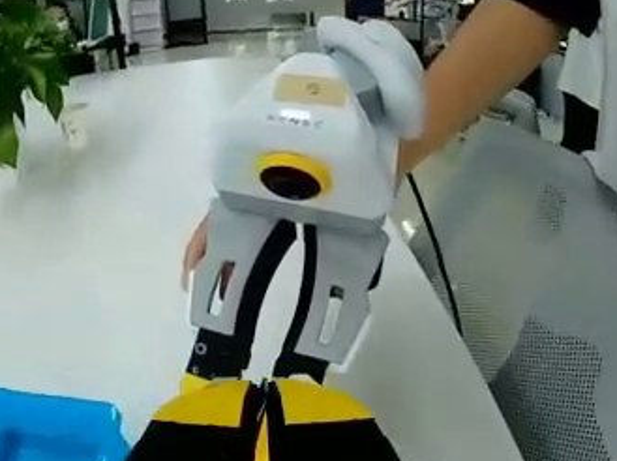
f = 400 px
> Looking at this photo, what's the depth of pixel <548, 433> in m? Format: JSON
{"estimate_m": 0.236}
> What's the range from the camera to pixel <53, 220> in m? Format: JSON
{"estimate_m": 0.455}
> What's the distance to pixel <220, 396> from the camera position in m? Format: JSON
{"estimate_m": 0.102}
> Estimate how far from the lens pixel <149, 150> is. Give it in m. Format: JSON
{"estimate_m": 0.664}
> Distance of pixel <36, 222> from the lens in m? Format: JSON
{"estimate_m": 0.446}
> What distance is pixel <387, 139> from the camera at in m? Format: JSON
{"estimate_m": 0.157}
> Camera distance of pixel <233, 297> in m? Format: JSON
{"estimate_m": 0.176}
> How far does pixel <233, 297> sit from pixel <387, 139> in m? Format: JSON
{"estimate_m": 0.096}
